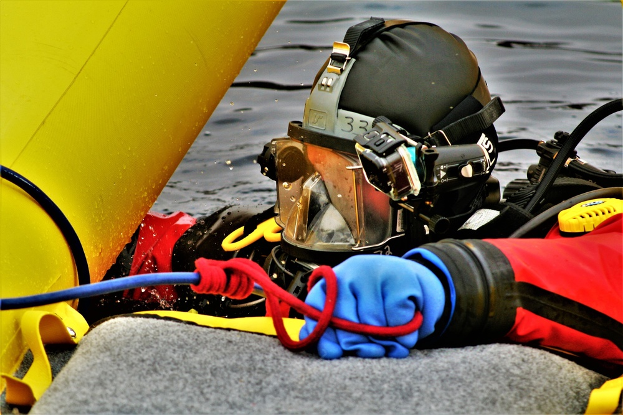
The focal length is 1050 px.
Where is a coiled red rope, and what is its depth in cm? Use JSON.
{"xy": [252, 273], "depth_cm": 94.7}
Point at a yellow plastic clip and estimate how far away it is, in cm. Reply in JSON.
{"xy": [253, 236], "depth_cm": 131.3}
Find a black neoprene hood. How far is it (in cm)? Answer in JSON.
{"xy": [412, 76], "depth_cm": 112.3}
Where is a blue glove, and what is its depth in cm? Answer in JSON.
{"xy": [377, 305], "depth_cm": 93.0}
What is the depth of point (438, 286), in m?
0.944
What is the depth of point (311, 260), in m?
1.141
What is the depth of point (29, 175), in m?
1.071
